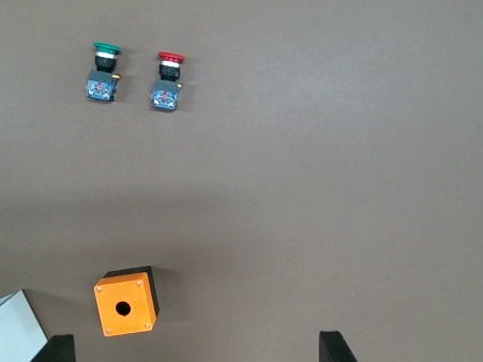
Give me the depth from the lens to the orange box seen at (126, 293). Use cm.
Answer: Depth: 58.9cm.
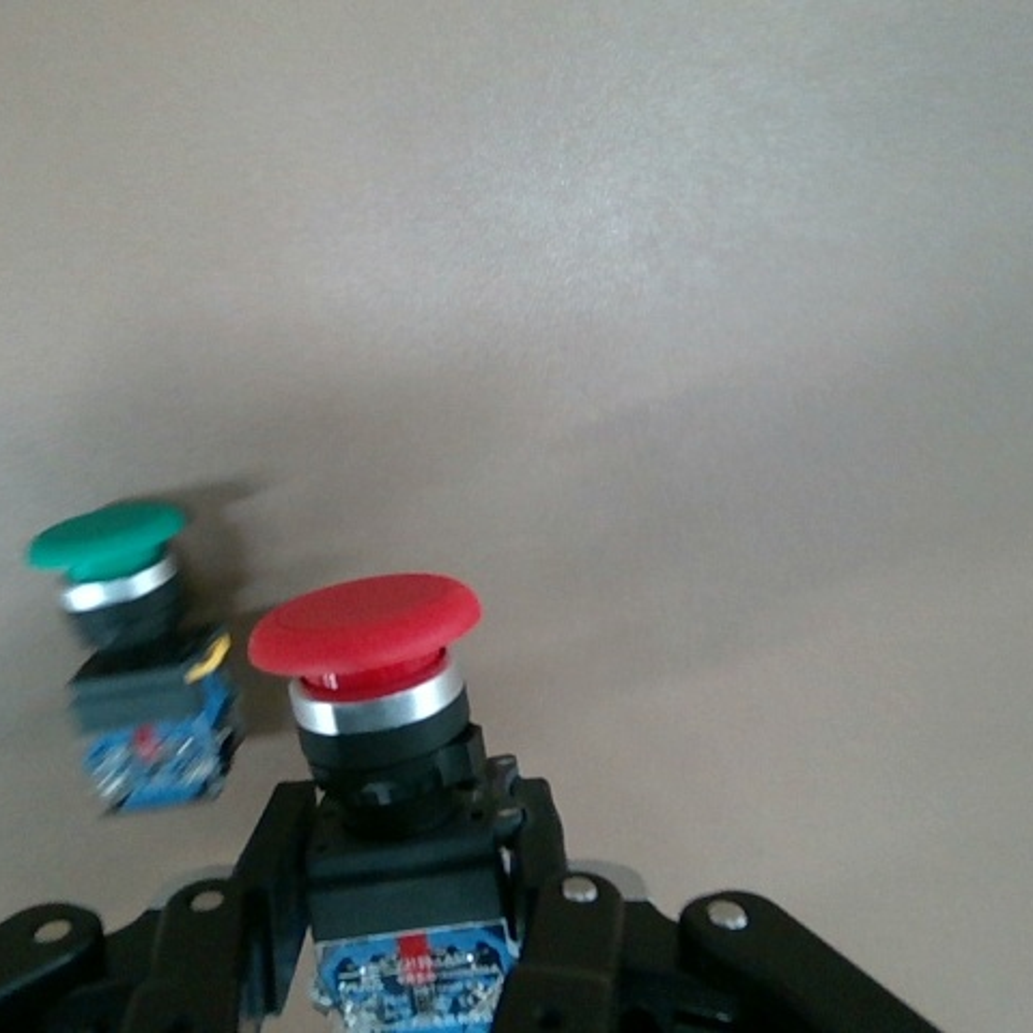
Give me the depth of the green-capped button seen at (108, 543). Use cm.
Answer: Depth: 21.0cm.
